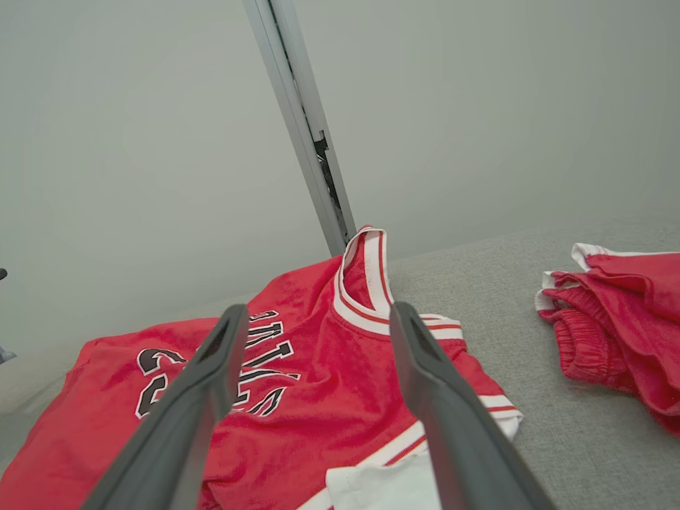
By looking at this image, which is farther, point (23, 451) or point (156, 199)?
point (156, 199)

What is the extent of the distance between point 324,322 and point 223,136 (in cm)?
49.0

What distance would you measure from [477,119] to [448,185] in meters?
0.12

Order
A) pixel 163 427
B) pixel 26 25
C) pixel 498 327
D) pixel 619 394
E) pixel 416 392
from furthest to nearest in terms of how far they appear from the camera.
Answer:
pixel 26 25 > pixel 498 327 > pixel 619 394 > pixel 416 392 > pixel 163 427

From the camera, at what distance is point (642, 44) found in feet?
1.86

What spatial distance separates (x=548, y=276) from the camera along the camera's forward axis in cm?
27.4

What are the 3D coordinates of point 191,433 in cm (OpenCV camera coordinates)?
(-2.8, 3.4, 6.2)

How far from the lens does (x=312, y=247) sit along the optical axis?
2.381 ft

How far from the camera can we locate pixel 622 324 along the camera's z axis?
18.6 cm

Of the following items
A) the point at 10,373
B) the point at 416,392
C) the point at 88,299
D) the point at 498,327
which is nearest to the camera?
the point at 416,392

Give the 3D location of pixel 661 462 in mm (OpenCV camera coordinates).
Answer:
(155, 100, 164)

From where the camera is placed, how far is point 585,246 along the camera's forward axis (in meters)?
0.24

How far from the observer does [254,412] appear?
0.778 feet

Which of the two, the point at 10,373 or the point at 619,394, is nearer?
the point at 619,394

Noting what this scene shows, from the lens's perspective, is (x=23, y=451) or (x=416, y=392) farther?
(x=23, y=451)

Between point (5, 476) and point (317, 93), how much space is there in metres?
0.63

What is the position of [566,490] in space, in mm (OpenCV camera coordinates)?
(108, 112, 162)

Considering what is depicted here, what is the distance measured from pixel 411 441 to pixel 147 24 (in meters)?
0.70

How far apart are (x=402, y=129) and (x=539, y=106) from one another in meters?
0.22

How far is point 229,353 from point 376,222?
64.2 centimetres

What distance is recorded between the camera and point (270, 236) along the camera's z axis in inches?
28.19

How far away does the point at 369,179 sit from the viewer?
2.213 ft

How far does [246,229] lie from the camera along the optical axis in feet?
2.33
